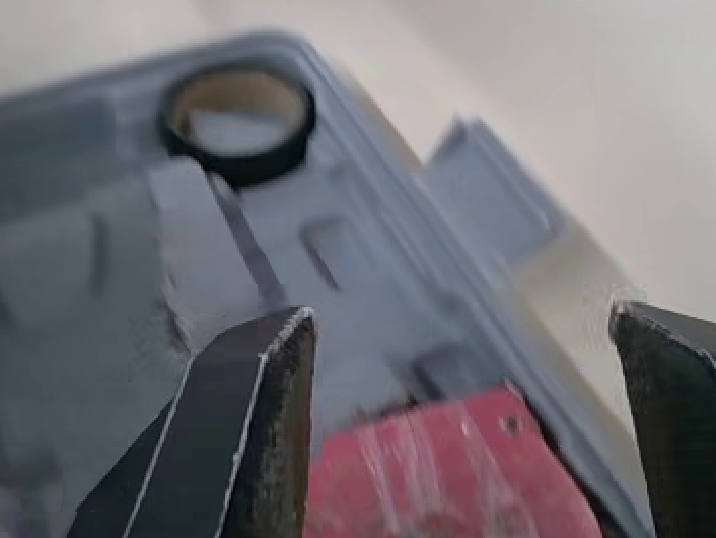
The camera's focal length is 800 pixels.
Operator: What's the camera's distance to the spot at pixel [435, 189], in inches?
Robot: 7.3 in.
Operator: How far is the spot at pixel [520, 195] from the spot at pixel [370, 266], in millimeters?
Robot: 37 mm.
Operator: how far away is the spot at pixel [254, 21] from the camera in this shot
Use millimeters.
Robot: 269 mm.
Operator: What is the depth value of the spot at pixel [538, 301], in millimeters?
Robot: 167 mm.
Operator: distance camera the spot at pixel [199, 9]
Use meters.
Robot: 0.278 m.
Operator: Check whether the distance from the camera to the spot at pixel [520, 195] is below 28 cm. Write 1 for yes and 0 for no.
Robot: 1
